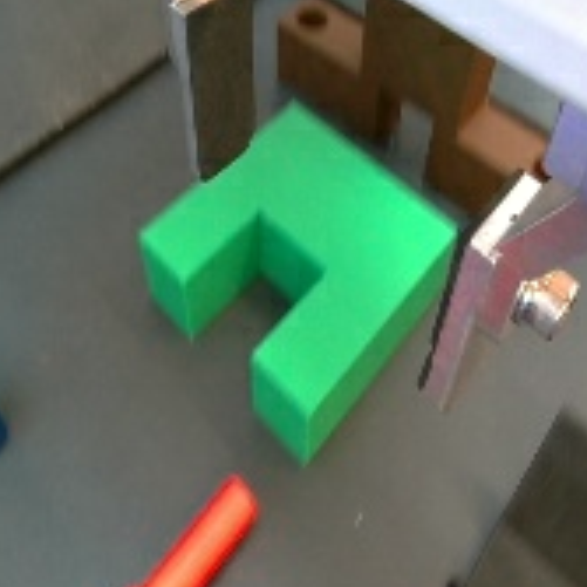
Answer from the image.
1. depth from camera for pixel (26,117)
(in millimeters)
301
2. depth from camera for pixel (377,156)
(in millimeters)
315
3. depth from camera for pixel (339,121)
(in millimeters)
329
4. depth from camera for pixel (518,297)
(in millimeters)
114
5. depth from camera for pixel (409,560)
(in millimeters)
203
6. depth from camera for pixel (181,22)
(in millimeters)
151
